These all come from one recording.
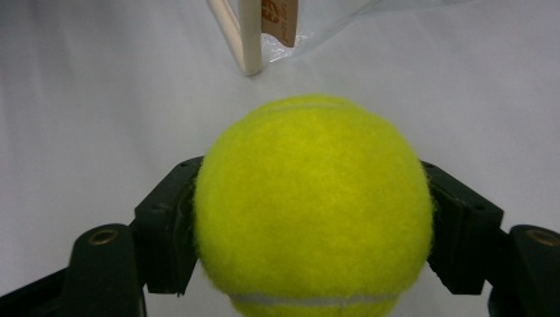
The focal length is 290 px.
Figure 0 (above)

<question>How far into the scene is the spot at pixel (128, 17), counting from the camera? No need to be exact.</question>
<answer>18 centimetres</answer>
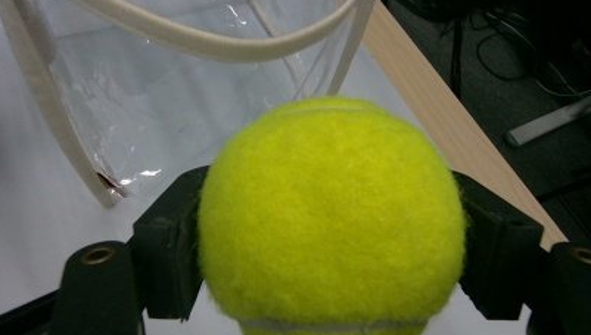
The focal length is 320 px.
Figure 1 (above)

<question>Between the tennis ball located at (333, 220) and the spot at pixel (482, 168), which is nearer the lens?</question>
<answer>the tennis ball located at (333, 220)</answer>
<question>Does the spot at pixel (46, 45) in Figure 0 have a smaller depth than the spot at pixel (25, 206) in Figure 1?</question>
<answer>yep</answer>
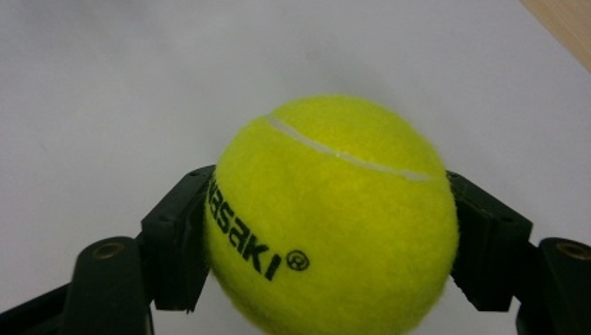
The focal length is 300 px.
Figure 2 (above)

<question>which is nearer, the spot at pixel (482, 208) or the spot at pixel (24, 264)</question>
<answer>the spot at pixel (482, 208)</answer>
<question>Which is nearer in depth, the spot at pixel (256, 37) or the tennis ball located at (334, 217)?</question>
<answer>the tennis ball located at (334, 217)</answer>
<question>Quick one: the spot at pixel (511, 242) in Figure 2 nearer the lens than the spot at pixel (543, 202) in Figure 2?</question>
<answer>yep</answer>
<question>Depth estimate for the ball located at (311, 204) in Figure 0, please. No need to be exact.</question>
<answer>6 centimetres</answer>
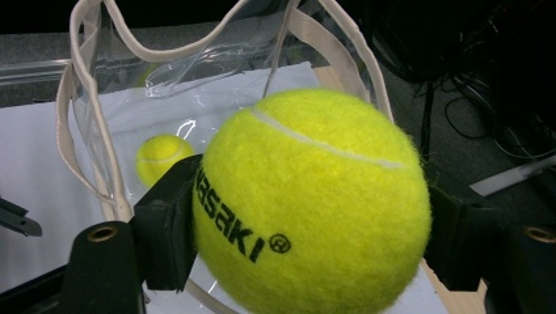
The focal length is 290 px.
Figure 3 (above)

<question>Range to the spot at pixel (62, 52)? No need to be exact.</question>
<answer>123 centimetres</answer>
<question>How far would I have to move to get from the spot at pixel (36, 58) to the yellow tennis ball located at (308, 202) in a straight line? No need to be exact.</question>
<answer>159 centimetres</answer>
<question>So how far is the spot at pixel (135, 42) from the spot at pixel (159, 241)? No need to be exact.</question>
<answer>18 centimetres</answer>
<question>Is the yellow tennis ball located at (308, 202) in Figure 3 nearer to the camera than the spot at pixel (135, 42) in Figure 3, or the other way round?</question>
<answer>the yellow tennis ball located at (308, 202) in Figure 3</answer>
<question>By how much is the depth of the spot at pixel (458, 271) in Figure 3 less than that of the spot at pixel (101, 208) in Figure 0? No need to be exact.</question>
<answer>7 centimetres</answer>
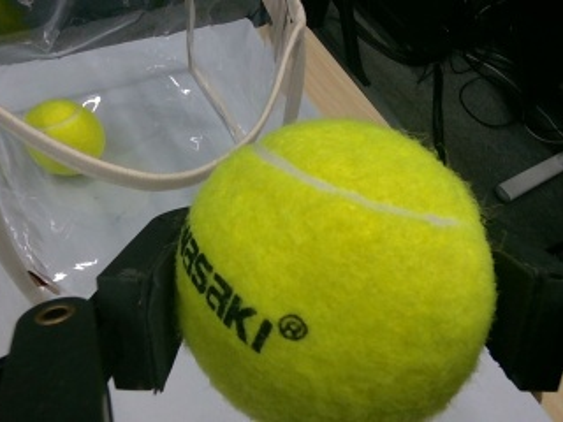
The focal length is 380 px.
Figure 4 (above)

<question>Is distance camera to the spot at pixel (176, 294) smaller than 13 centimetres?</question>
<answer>yep</answer>
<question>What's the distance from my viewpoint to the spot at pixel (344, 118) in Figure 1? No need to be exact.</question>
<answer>7 centimetres</answer>
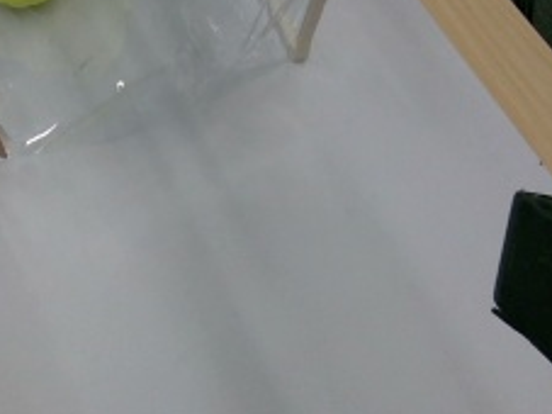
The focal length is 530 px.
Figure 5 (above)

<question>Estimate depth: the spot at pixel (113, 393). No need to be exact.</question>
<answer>27 centimetres</answer>
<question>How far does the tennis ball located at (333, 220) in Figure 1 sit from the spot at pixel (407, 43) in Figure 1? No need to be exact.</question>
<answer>47 centimetres</answer>
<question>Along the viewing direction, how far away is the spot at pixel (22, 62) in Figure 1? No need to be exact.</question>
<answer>14 centimetres</answer>
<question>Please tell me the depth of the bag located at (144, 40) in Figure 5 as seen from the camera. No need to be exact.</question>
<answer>34 centimetres</answer>
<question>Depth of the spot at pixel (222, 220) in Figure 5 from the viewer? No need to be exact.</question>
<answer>31 centimetres</answer>
